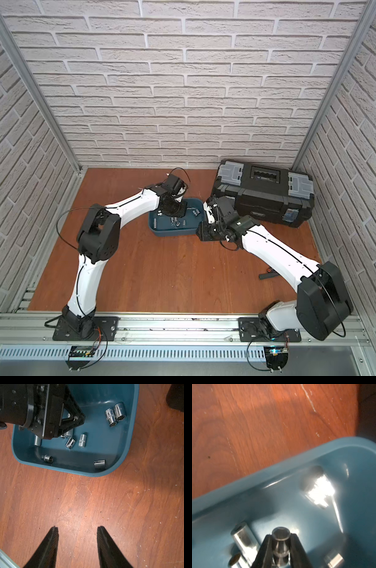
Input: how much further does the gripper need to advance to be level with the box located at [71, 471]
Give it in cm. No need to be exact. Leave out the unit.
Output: 9
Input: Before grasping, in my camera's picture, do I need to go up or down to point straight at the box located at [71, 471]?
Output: up
